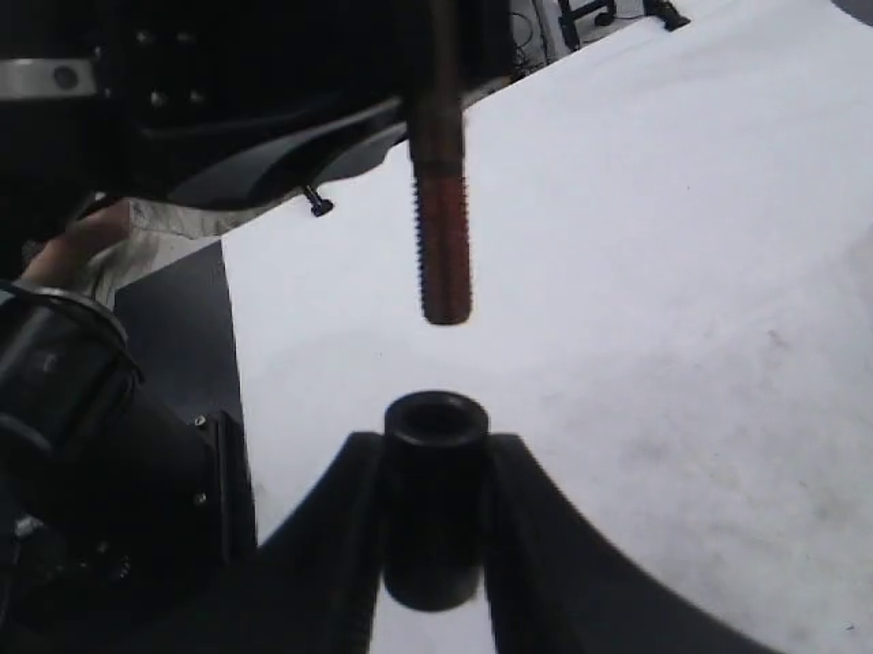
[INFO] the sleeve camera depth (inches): 4.2
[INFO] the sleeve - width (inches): 0.6
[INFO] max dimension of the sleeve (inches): 1.4
